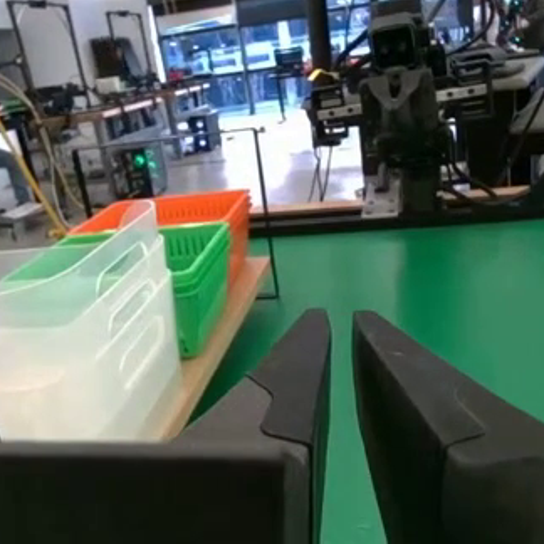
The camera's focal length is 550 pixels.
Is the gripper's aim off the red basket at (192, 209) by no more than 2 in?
Nope

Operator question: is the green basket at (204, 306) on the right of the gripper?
Nope

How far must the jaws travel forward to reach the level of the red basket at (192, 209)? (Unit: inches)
16.2 in or so.

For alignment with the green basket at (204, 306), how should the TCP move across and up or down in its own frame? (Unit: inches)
It's 2.9 in left and 4.9 in down.

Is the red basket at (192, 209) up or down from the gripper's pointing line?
Move the gripper down.

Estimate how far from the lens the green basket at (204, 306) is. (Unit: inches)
It's 16.0 in away.

